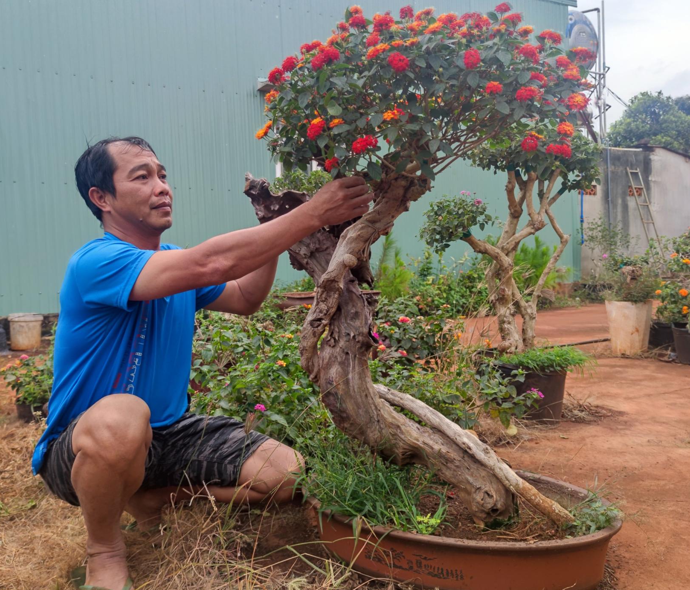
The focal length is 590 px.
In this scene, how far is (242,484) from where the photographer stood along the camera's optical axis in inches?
87.5

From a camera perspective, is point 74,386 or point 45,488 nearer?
point 74,386

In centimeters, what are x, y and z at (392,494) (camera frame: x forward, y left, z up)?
(214, -17, -72)

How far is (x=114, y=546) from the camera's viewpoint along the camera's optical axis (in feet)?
6.55

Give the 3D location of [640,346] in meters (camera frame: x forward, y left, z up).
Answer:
(6.61, -3.30, -0.57)

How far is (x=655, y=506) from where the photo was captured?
277 centimetres

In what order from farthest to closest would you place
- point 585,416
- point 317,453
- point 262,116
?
1. point 262,116
2. point 585,416
3. point 317,453

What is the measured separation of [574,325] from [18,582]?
28.1 feet

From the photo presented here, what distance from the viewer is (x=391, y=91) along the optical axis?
178 cm

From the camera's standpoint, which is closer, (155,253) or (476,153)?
(155,253)

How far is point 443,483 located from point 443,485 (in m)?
0.02

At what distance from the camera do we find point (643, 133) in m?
25.4

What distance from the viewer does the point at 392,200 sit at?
6.89 feet

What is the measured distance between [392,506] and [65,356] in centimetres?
125

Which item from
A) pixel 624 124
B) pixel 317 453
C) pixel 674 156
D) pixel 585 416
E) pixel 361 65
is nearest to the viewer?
pixel 361 65

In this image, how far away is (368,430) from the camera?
216 cm

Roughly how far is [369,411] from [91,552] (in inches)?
41.2

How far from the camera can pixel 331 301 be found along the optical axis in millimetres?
2094

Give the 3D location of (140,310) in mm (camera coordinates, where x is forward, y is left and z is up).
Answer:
(2119, 733, -54)

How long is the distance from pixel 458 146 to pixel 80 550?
2.07 metres

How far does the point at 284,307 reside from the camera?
6402 mm

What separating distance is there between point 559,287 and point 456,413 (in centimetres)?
1030
